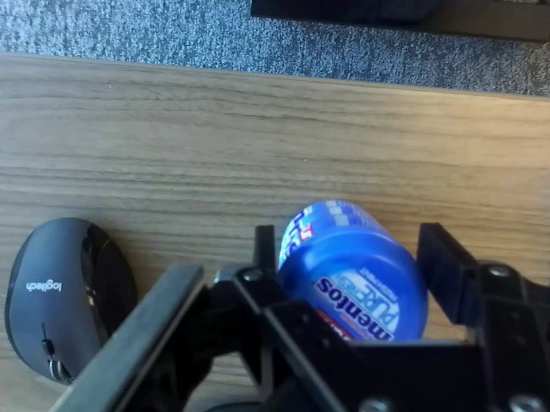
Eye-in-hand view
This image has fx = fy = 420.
the bottle at 362,257 depth value: 139 millimeters
the spot at 122,368 depth value: 86 millimeters
the spot at 434,371 depth value: 88 millimeters
the spot at 236,245 depth value: 250 millimeters
the spot at 412,365 depth value: 90 millimeters
